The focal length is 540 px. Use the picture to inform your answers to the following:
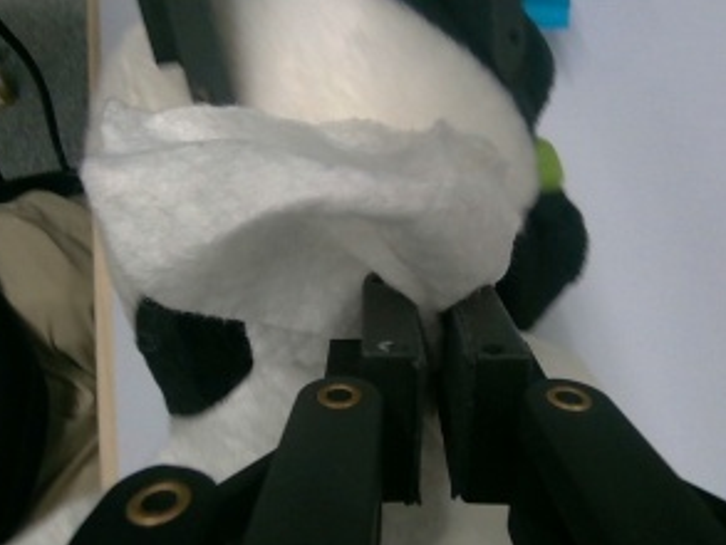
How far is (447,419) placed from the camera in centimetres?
8.7

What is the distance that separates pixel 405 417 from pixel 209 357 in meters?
0.056

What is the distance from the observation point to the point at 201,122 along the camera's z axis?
8.6cm

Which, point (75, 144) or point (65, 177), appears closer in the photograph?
point (65, 177)

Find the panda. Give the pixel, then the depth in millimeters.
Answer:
(340,48), 124 millimeters

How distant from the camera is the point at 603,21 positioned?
0.324 m

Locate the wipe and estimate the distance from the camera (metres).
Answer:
(303, 221), 0.086 metres

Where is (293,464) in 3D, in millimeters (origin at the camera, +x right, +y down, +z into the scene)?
(-8, 21, 59)

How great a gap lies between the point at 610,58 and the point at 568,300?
0.160 meters

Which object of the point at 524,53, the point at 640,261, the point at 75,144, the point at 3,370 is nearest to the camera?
the point at 524,53

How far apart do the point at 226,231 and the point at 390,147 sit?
31 millimetres

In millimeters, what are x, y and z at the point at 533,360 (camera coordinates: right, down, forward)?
(25, 13, 77)

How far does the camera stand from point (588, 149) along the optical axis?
0.932ft

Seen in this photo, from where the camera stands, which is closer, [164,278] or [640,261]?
[164,278]

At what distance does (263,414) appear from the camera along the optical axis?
0.364 ft

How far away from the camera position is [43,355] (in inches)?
13.37

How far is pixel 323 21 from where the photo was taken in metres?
0.124

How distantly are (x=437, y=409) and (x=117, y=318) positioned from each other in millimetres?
191

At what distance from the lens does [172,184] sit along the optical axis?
8.4cm
